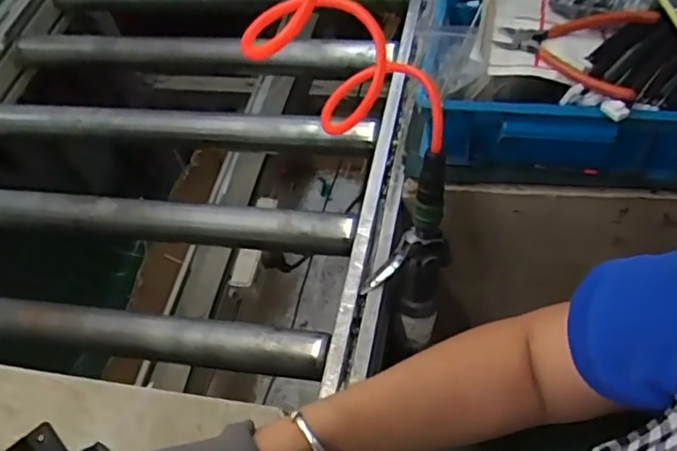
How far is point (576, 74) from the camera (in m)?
0.56
